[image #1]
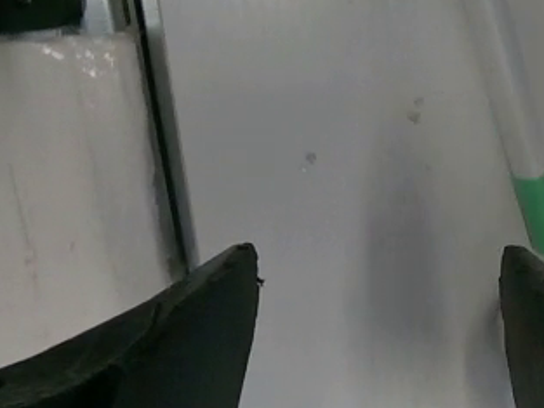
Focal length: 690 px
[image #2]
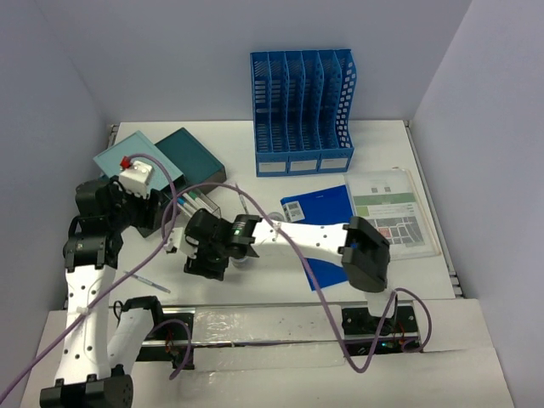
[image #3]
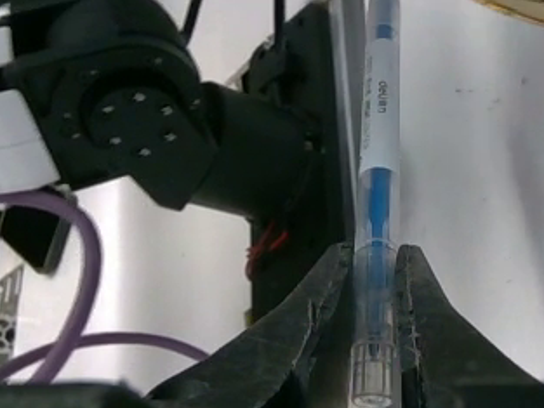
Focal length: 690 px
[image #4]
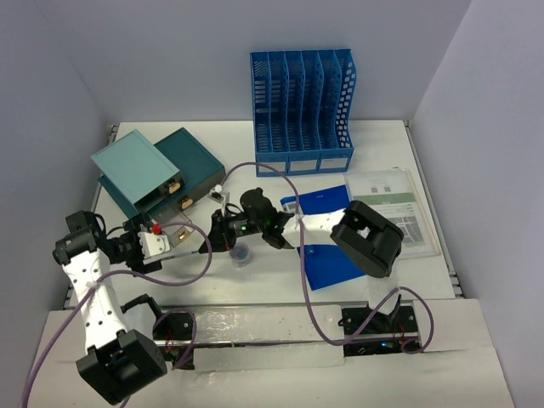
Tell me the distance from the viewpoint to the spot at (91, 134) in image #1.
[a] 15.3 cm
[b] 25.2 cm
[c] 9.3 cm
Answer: [b] 25.2 cm
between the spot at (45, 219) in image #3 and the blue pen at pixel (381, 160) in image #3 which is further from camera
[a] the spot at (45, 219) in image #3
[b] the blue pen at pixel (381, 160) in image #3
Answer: [a] the spot at (45, 219) in image #3
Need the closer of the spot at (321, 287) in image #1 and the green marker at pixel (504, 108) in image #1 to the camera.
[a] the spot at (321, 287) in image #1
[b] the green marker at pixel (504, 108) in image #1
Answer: [b] the green marker at pixel (504, 108) in image #1
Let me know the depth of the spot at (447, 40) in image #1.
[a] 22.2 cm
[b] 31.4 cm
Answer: [a] 22.2 cm
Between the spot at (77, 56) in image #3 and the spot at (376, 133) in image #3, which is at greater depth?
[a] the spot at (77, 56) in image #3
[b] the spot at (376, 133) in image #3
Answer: [a] the spot at (77, 56) in image #3
